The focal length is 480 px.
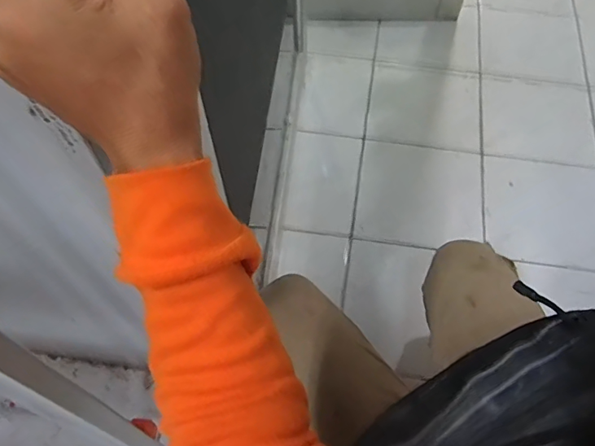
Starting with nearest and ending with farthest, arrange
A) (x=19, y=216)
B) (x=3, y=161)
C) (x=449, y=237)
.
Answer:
(x=3, y=161) < (x=19, y=216) < (x=449, y=237)

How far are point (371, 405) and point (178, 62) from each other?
1.442 feet

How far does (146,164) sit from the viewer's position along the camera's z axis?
0.244 metres

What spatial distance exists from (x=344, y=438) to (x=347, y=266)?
551 millimetres

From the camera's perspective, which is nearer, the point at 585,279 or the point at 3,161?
the point at 3,161

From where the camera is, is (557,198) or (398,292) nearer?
(398,292)

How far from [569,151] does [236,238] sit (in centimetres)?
117.4

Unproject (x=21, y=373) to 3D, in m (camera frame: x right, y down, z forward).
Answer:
(-0.222, 0.122, 0.389)

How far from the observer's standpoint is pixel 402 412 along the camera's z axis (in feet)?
1.081

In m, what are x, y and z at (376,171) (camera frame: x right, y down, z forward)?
(0.191, -0.122, 1.150)

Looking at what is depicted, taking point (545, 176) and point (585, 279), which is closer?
point (585, 279)

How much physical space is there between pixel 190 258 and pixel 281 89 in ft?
3.212

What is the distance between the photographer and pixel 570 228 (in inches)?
42.24

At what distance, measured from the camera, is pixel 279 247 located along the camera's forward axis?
39.64 inches

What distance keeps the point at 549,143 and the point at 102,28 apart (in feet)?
4.039

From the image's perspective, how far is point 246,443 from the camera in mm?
281

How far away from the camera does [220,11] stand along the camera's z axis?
0.640m

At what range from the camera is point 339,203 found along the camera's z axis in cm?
110.1

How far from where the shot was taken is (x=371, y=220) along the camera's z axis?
108.7 centimetres

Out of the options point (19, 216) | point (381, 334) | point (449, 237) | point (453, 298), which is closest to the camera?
point (19, 216)

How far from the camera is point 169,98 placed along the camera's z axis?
0.235 m

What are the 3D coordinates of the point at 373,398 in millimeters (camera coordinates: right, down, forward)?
(89, 207, 545)

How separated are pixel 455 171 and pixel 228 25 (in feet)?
2.288
